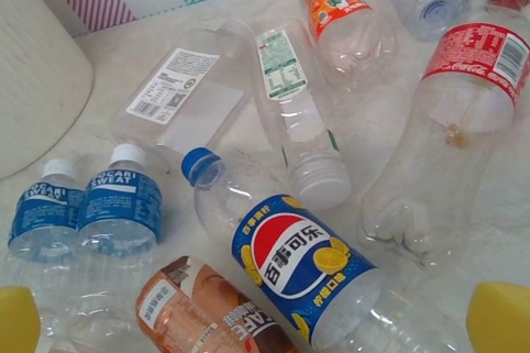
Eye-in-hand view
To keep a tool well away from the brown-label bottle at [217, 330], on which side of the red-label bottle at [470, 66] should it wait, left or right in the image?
right
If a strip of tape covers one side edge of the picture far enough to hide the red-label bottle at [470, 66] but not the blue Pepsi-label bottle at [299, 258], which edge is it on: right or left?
right
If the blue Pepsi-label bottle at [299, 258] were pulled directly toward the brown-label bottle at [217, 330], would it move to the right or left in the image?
left
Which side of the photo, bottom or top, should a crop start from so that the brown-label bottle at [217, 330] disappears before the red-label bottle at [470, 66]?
bottom
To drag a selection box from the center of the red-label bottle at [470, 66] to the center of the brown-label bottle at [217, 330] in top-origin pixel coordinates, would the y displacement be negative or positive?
positive
